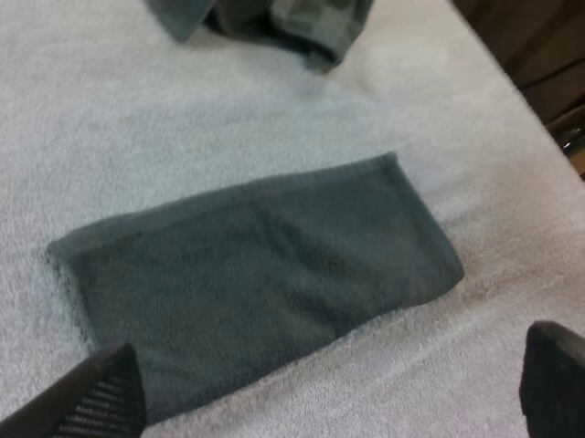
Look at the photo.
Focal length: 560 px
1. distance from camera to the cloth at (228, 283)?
0.375 m
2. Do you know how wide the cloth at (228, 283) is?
0.131 m
